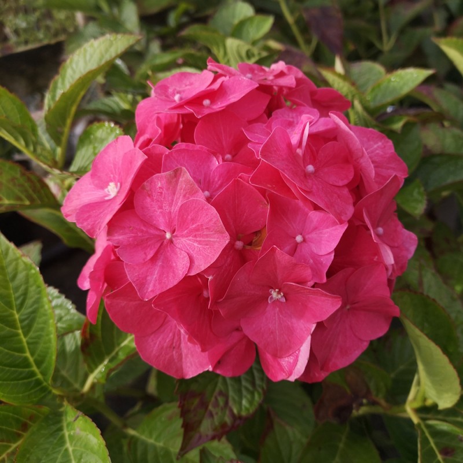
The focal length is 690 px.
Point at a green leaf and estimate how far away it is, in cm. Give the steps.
Location: (80, 80)
Endpoints: (47, 127), (114, 34)
Apparent size = sqrt((114 - 47)^2 + (127 - 34)^2) = 115 px
True size ≈ 6.4 cm
Distance = focal length * true size / apparent size = 690 * 6.4 / 115 = 38.4 cm
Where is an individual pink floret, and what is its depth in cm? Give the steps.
Location: (166, 233)
Endpoints: (136, 290), (193, 181)
Apparent size = sqrt((193 - 136)^2 + (290 - 181)^2) = 123 px
True size ≈ 5.0 cm
Distance = focal length * true size / apparent size = 690 * 5.0 / 123 = 28.0 cm
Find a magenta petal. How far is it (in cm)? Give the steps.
Location: (199, 234)
Endpoints: (195, 199), (204, 269)
Apparent size = sqrt((204 - 195)^2 + (269 - 199)^2) = 71 px
True size ≈ 2.8 cm
Distance = focal length * true size / apparent size = 690 * 2.8 / 71 = 27.2 cm
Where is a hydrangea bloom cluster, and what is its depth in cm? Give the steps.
Location: (245, 227)
Endpoints: (74, 186), (404, 264)
Apparent size = sqrt((404 - 74)^2 + (264 - 186)^2) = 339 px
True size ≈ 14.3 cm
Distance = focal length * true size / apparent size = 690 * 14.3 / 339 = 29.1 cm
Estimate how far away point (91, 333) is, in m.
0.358
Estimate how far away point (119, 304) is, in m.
0.294
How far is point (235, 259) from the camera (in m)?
0.282
